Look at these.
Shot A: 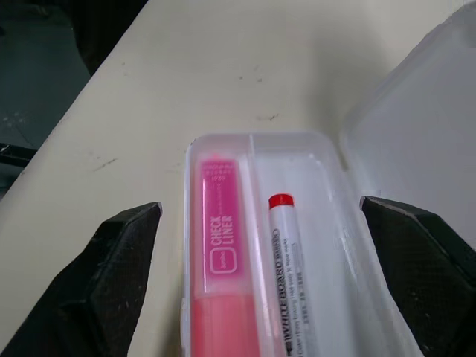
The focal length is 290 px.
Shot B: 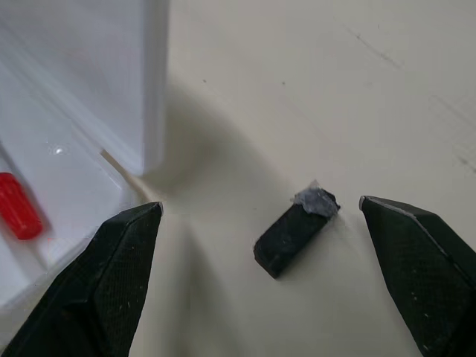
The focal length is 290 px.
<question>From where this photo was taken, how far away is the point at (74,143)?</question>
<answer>around 14.3cm</answer>
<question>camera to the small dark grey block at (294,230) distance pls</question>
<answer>around 10.9cm</answer>
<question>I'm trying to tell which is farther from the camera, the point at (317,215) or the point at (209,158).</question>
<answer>the point at (209,158)</answer>
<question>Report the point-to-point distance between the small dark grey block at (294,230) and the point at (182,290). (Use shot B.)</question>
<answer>around 4.8cm</answer>
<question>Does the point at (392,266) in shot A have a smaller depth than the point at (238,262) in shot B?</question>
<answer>yes</answer>
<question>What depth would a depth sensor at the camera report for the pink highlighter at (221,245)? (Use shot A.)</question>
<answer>around 13.6cm</answer>
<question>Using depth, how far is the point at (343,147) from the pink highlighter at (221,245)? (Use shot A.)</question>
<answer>around 10.3cm</answer>
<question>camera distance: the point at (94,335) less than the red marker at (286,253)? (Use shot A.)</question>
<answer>yes</answer>
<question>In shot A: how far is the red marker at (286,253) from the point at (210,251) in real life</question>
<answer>around 3.8cm</answer>
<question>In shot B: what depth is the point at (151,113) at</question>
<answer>around 9.5cm</answer>
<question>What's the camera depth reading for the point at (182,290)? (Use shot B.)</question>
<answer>around 11.2cm</answer>
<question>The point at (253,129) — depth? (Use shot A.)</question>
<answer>around 19.7cm</answer>
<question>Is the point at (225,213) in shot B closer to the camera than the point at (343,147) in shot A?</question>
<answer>yes</answer>
